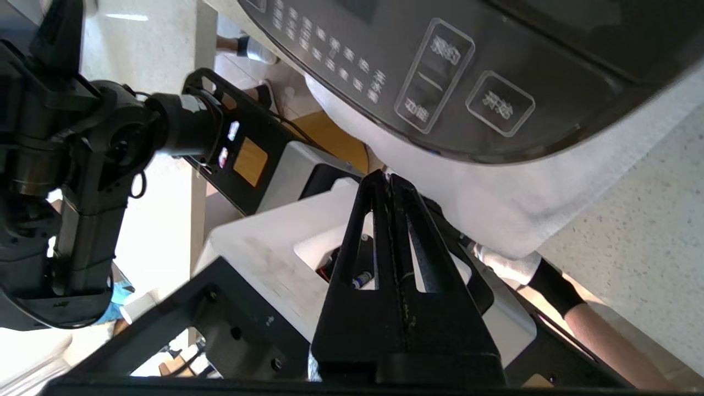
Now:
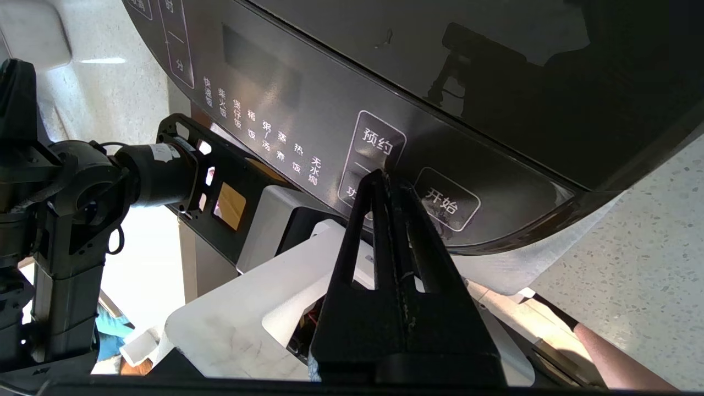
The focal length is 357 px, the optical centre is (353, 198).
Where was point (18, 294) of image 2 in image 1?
[48, 224]
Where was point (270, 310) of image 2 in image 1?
[299, 241]
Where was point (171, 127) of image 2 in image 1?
[198, 81]
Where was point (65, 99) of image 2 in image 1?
[87, 54]
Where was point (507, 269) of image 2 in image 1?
[518, 232]
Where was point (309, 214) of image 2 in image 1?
[330, 171]
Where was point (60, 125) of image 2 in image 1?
hidden
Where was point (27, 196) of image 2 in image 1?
[67, 125]
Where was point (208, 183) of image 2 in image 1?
[230, 138]
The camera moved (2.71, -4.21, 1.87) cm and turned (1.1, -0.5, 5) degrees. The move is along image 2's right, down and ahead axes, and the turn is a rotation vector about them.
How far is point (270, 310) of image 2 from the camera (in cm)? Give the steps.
In image 1: (299, 241)
Lens distortion: small
With the camera's turn undone = (299, 241) rotated by (-1.1, 0.5, -5) degrees = (306, 252)
Shift in y = 252 - 310 = -58 px
Pixels from centre = 252 - 198 = 54 px
Depth = (focal length * move down - pixels from centre * move ahead) / shift = (357 * (-4.21) - 54 * 1.87) / (-58) = (-1502.97 - 100.98) / (-58) = -1603.95 / (-58) = 27.7 cm
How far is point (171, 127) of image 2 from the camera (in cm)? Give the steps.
In image 1: (198, 81)
Lens distortion: small
With the camera's turn undone = (198, 81) rotated by (-1.1, 0.5, -5) degrees = (193, 103)
Shift in y = 103 - 127 = -24 px
Pixels from centre = 103 - 198 = -95 px
Depth = (focal length * move down - pixels from centre * move ahead) / shift = (357 * (-4.21) - (-95) * 1.87) / (-24) = (-1502.97 - (-177.65)) / (-24) = -1325.32 / (-24) = 55.2 cm
